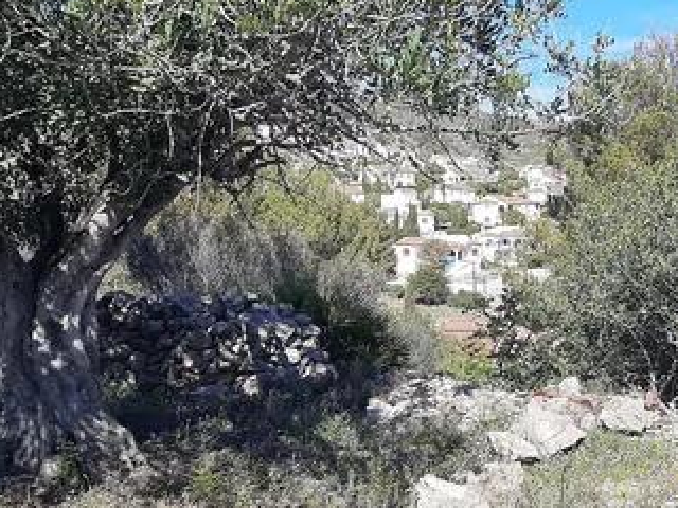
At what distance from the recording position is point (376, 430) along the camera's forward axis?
9881 mm

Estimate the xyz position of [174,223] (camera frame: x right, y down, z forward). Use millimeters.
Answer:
(-3126, -585, 18305)

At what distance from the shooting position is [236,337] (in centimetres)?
1279

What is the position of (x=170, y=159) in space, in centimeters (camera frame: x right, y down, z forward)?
(-129, -72, 736)

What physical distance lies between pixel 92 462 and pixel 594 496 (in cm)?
422

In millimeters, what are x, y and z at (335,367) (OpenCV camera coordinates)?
(-33, 1578, 13002)

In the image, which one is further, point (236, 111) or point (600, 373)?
point (600, 373)

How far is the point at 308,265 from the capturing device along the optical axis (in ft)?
58.4

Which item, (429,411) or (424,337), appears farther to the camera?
(424,337)

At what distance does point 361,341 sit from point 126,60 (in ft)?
28.2

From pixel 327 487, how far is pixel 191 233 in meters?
11.1

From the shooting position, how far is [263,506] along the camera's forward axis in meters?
7.28

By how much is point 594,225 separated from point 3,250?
10.6 metres

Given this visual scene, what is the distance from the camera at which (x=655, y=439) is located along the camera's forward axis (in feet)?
30.5

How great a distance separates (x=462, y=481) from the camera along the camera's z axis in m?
8.14

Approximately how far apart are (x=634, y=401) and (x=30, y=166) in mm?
7005

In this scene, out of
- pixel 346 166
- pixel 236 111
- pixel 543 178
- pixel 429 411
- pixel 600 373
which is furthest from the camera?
pixel 543 178

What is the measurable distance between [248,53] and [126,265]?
12596mm

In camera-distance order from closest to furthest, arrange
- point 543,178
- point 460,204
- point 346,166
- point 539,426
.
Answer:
1. point 346,166
2. point 539,426
3. point 543,178
4. point 460,204

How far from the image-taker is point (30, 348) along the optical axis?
336 inches

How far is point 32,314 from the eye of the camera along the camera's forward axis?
8587 millimetres

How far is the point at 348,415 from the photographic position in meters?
10.0

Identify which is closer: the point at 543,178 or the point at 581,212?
the point at 581,212
